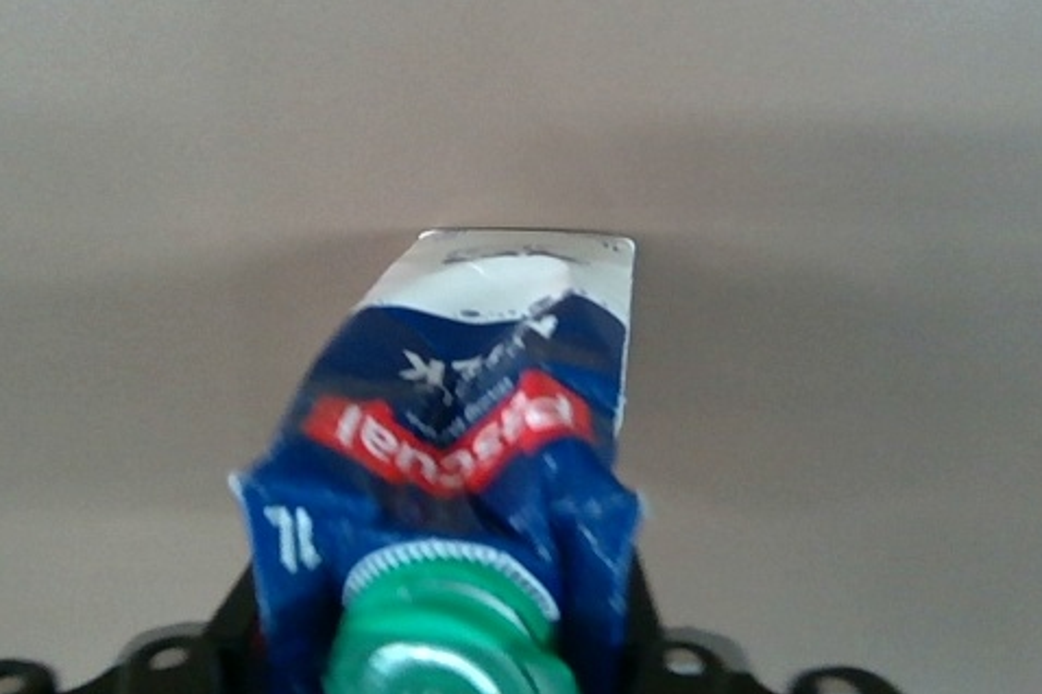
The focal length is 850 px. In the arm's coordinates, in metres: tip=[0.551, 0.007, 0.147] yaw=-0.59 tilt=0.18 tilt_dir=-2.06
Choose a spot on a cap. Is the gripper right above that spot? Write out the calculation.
Cap: pixel (454, 692)
Spot straight below the gripper: (469, 326)
Gap right in the picture ≈ 0.002 m
Gap up in the picture ≈ 0.023 m, after correcting for the viewing angle (in raw pixels, the point is below the landing spot)
Picture right, in the arm's axes = (cos(yaw), sin(yaw)) = (cos(-0.59), sin(-0.59)) = (0.831, -0.556)
Picture up, in the arm's axes = (-sin(yaw), cos(yaw)) = (0.556, 0.831)
Move = gap right · picture right + gap up · picture up = 0.002 · (0.831, -0.556) + 0.023 · (0.556, 0.831) = (0.014, 0.018) m
Goal = tip + move = (0.551, 0.007) + (0.014, 0.018) = (0.565, 0.025) m
Length of the move = √(0.014² + 0.018²) = 0.023 m
Lined up (within 0.02 m)? 0.023 ≥ 0.02, so no
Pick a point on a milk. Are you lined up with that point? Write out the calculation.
Milk: pixel (474, 407)
Spot straight below the gripper: (469, 326)
Gap right in the picture ≈ 0.005 m
Gap up in the picture ≈ 0.043 m, after correcting for the viewing angle (in raw pixels, the point is below the landing spot)
Picture right, in the arm's axes = (cos(yaw), sin(yaw)) = (cos(-0.59), sin(-0.59)) = (0.831, -0.556)
Picture up, in the arm's axes = (-sin(yaw), cos(yaw)) = (0.556, 0.831)
Move = gap right · picture right + gap up · picture up = 0.005 · (0.831, -0.556) + 0.043 · (0.556, 0.831) = (0.028, 0.033) m
Goal = tip + move = (0.551, 0.007) + (0.028, 0.033) = (0.579, 0.040) m
Length of the move = √(0.028² + 0.033²) = 0.043 m
Lined up (within 0.02 m)? 0.043 ≥ 0.02, so no
